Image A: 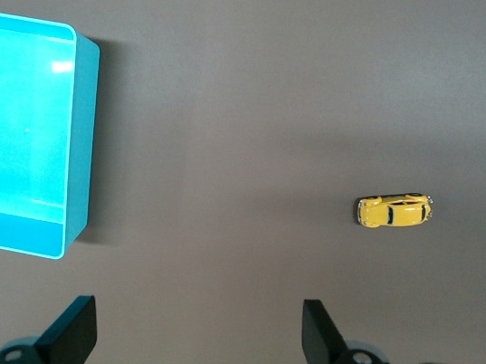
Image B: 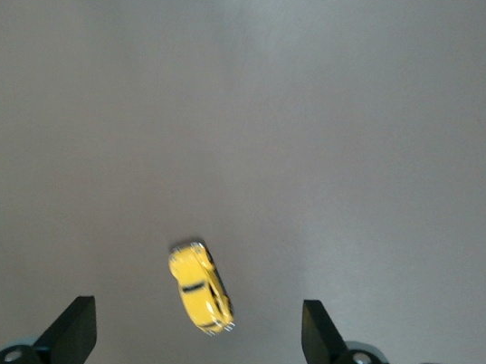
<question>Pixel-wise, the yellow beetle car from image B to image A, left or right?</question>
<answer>right</answer>
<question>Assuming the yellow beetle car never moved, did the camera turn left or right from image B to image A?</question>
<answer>left</answer>
